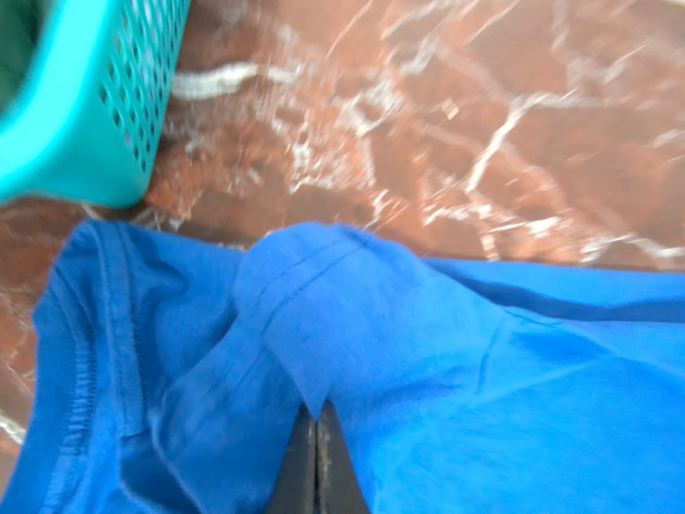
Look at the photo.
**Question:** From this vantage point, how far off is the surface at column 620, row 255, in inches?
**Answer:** Approximately 8.4 inches

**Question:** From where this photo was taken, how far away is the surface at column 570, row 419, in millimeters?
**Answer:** Approximately 168 millimeters

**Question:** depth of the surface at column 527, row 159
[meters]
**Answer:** Approximately 0.216 meters

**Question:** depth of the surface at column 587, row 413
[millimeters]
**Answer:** Approximately 170 millimeters

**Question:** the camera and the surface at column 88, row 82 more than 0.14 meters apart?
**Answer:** Nope

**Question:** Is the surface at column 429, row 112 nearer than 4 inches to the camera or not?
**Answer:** Nope

